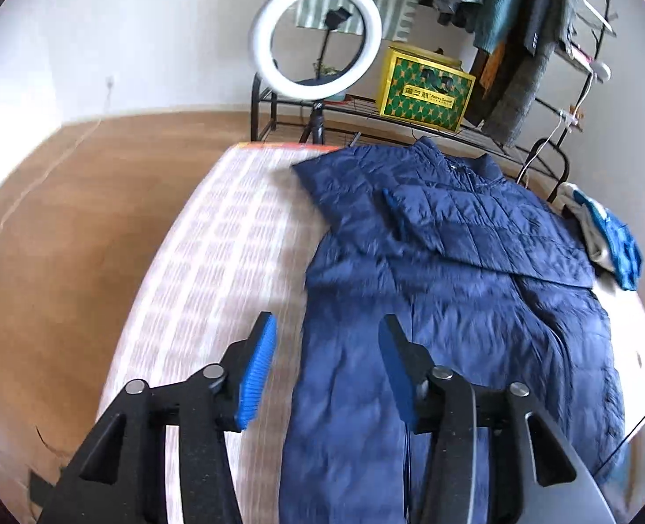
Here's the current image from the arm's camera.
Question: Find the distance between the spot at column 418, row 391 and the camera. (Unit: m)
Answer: Somewhere near 0.068 m.

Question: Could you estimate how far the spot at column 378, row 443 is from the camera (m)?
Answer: 0.188 m.

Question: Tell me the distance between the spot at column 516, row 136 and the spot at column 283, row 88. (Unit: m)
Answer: My estimate is 0.840 m.

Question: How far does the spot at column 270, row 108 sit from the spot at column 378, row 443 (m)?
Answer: Just about 1.376 m.

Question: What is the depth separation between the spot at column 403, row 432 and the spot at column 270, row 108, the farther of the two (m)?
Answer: by 0.982 m

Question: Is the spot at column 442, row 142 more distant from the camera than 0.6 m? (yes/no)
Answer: Yes

